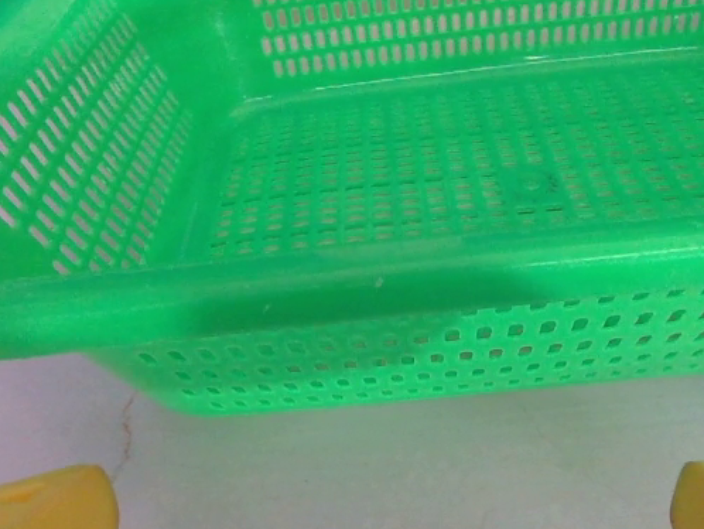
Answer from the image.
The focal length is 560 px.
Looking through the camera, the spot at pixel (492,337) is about 138 millimeters away.
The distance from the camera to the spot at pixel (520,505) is 149 millimeters.
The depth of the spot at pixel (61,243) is 180 millimeters.
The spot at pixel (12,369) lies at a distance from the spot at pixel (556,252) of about 202 millimeters.
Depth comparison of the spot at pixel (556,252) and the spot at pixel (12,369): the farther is the spot at pixel (12,369).
